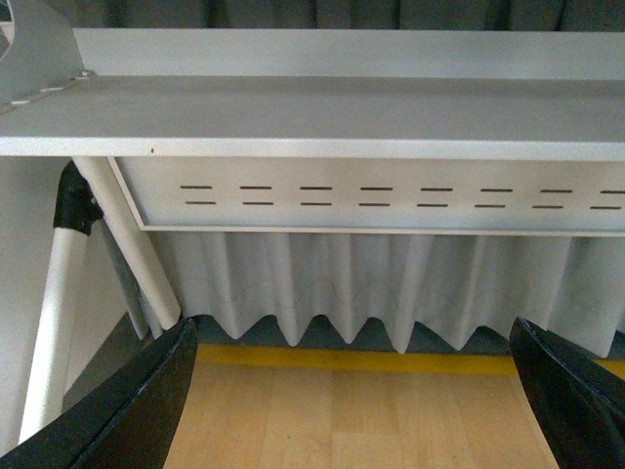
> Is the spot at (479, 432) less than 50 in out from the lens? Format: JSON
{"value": true}
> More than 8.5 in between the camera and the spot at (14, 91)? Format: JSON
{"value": true}
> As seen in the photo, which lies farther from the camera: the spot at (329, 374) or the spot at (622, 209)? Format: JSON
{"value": "spot at (329, 374)"}
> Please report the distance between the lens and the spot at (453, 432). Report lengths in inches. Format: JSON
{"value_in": 26.5}
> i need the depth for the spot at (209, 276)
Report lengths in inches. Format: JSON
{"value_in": 29.6}
